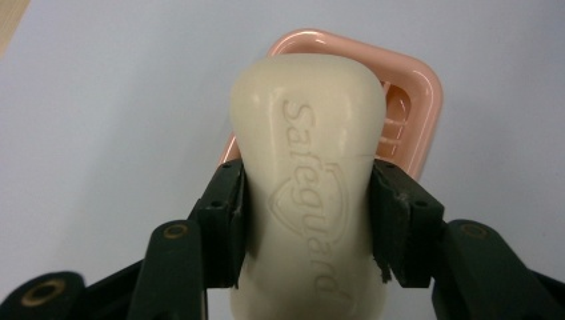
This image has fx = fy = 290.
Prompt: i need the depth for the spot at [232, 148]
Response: 14.2 cm, roughly.

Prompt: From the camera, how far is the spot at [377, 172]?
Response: It's about 9.0 cm away.

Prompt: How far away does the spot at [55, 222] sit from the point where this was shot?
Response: 18.7 cm, roughly.

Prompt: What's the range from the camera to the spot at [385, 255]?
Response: It's 8.1 cm away.

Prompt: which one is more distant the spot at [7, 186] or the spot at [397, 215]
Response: The spot at [7, 186] is deeper.

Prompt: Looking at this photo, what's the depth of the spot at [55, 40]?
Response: The depth is 21.2 cm.

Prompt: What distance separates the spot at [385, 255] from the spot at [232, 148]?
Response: The distance is about 8.7 cm.

